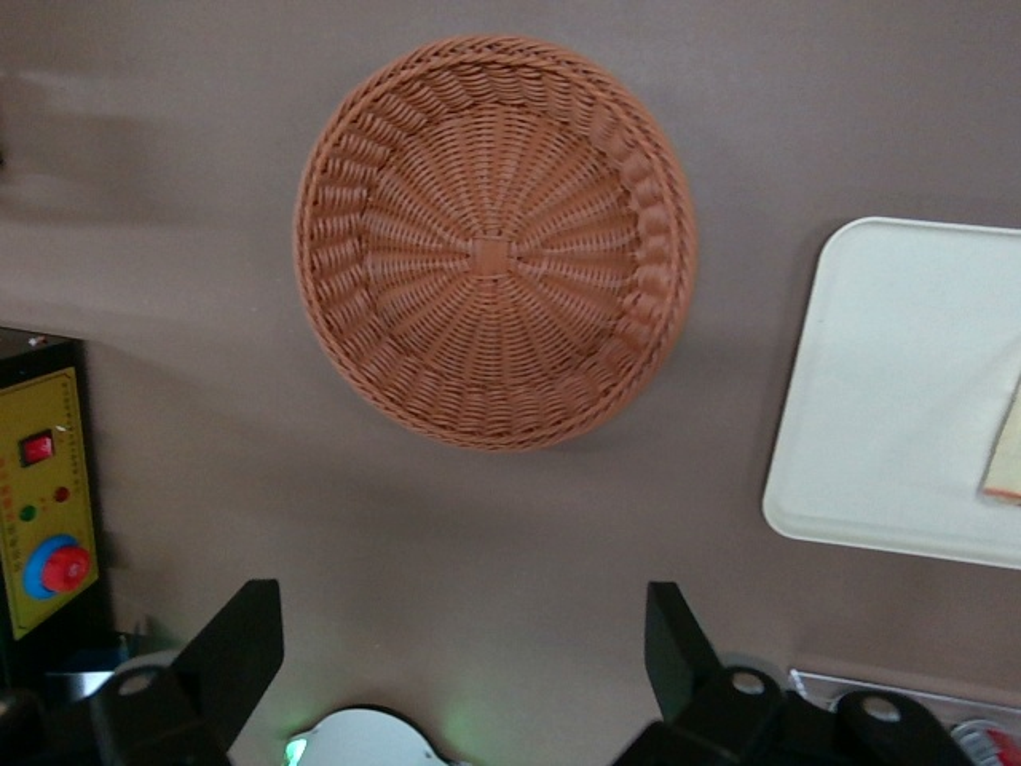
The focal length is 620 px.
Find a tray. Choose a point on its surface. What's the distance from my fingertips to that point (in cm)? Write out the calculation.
Where the fingertips would meet: pixel (469, 589), depth ≈ 16.3 cm
Tray: pixel (894, 385), depth ≈ 48.2 cm
Forward = object depth - fingertip depth = 48.2 - 16.3 = 31.9 cm
Right of the fingertips ≈ 31.0 cm
Down from the fingertips ≈ -5.7 cm
Straight-line distance = √(forward² + right² + down²) = √(31.9² + 31.0² + (-5.7)²) = 44.8 cm
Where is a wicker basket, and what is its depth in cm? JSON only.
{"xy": [496, 240], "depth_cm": 47.6}
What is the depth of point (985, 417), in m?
0.481
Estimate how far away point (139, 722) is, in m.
0.095
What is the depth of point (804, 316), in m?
0.477
